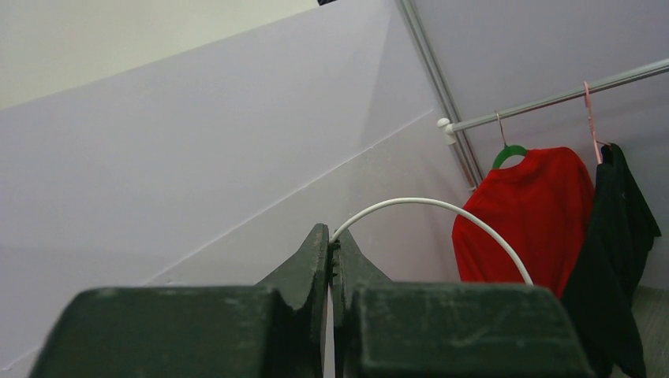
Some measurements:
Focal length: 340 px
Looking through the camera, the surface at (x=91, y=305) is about 34 mm away.
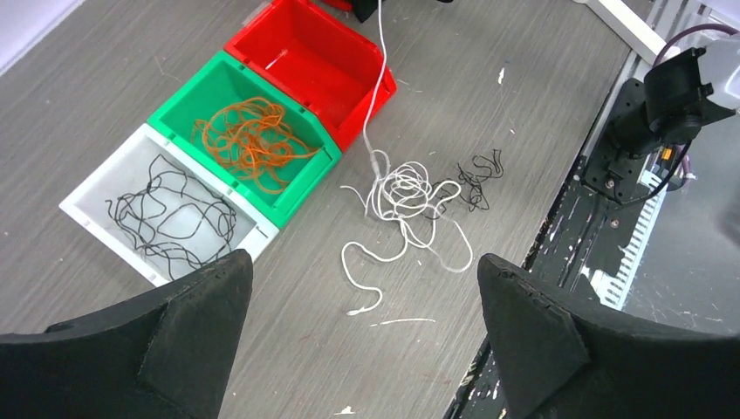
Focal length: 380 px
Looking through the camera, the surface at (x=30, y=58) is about 496 mm away.
